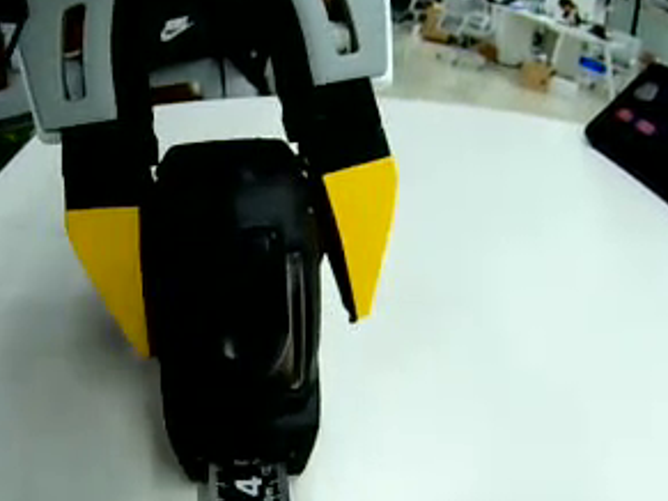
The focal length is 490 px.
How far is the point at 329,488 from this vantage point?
0.449 feet

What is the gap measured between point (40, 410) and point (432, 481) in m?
0.14

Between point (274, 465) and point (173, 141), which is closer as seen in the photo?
point (274, 465)

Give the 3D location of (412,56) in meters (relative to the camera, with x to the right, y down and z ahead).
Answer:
(0.662, -1.571, 3.688)

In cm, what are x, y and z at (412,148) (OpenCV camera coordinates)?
(6.1, -7.9, 36.6)

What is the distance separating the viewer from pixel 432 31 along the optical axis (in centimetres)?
427.1

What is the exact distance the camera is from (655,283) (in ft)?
0.83

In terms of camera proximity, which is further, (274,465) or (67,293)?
(67,293)

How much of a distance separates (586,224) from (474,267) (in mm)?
120

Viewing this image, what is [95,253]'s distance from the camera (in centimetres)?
12.2

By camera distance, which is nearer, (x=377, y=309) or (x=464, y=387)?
(x=464, y=387)

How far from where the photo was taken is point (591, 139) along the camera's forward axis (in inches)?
17.77

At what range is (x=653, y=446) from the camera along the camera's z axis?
0.513 ft

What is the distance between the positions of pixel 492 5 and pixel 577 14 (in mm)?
1051

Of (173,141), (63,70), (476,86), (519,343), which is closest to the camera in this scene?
(63,70)

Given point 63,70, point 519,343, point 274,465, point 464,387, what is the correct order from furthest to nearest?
1. point 519,343
2. point 464,387
3. point 274,465
4. point 63,70

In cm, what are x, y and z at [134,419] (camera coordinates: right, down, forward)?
(-6.9, 5.8, 15.1)

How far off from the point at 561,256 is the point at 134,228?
0.756 feet

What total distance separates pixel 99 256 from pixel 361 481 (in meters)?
0.10

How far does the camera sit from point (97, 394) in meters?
0.16

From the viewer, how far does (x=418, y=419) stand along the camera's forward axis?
16.2 cm

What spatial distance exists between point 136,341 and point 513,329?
15.6 cm

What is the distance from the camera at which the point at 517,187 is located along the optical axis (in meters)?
0.33
